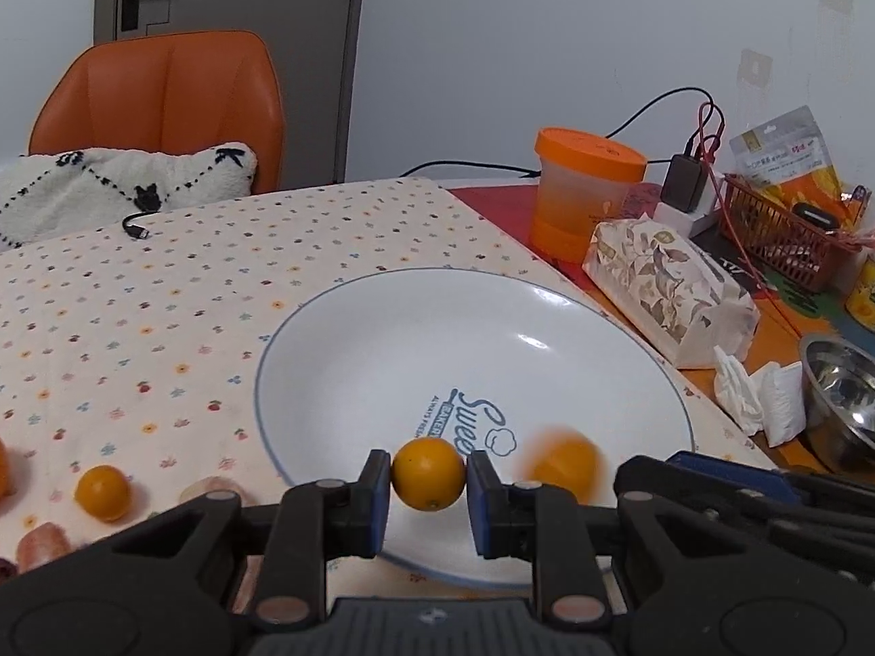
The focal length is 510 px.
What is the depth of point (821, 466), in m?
0.264
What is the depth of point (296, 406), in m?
0.217
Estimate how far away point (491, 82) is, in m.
1.075
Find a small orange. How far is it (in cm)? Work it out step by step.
Location: (429, 472)
Edge pixels: (428, 436), (428, 511)
Apparent size = 511 - 436 = 75 px
Physical size ≈ 2.3 cm
Distance = focal length · physical size / apparent size = 510 · 2.3 / 75 = 15.6 cm
